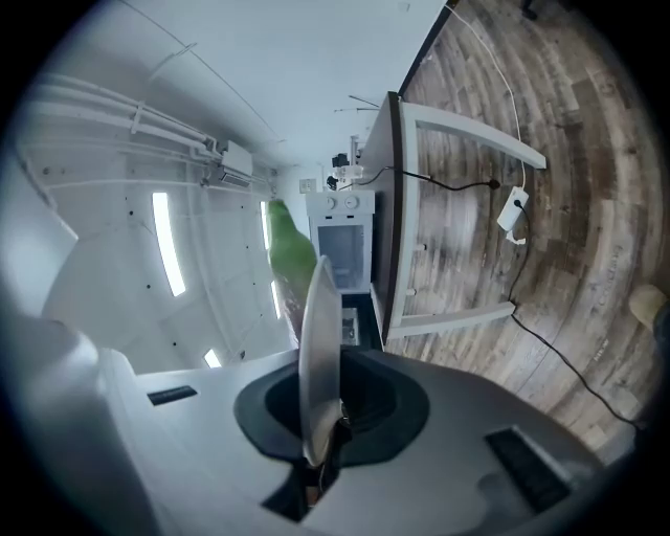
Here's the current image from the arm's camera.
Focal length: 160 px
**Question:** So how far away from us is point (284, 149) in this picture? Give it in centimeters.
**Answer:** 299.4cm

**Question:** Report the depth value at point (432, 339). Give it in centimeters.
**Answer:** 138.0cm

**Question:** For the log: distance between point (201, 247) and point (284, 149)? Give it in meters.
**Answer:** 2.684m

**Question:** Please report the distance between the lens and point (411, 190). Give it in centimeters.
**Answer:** 36.4cm

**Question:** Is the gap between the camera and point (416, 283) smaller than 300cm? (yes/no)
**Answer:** yes

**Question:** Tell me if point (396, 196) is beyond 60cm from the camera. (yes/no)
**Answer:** no

